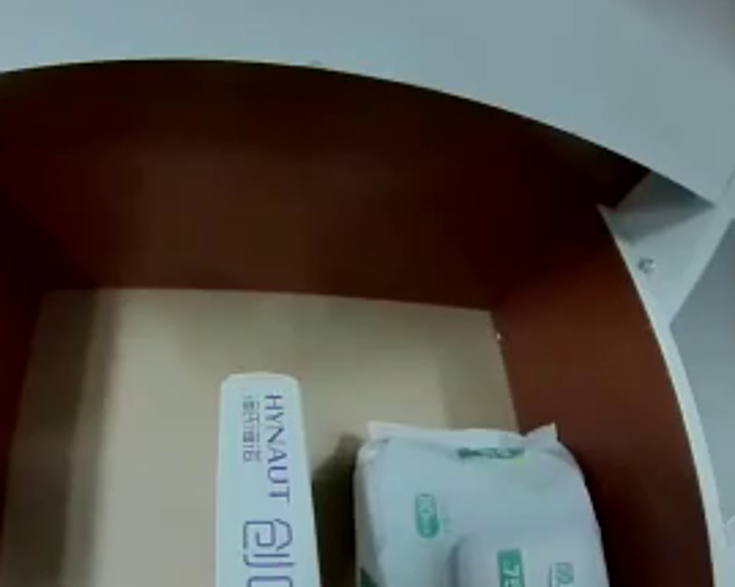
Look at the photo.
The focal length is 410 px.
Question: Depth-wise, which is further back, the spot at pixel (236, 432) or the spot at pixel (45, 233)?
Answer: the spot at pixel (45, 233)

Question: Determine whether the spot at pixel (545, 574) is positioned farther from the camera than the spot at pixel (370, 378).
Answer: no

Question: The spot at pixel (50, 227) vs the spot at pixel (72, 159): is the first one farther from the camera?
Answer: yes

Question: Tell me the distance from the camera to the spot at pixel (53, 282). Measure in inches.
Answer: 7.1 inches

